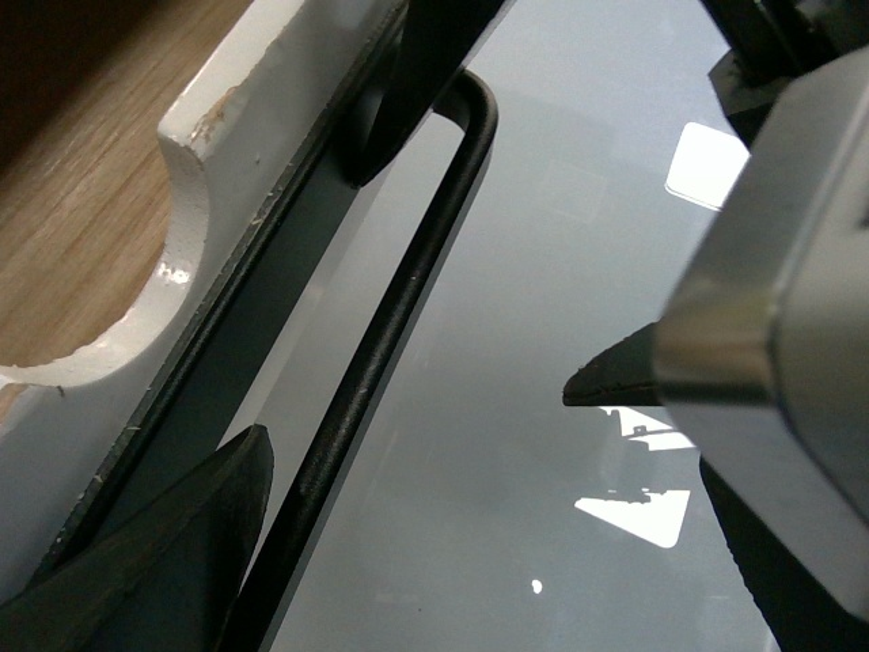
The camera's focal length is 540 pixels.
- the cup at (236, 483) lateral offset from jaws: Not found.
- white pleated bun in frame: No.
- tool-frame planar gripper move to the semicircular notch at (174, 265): Left 5.3 cm, up 3.3 cm.
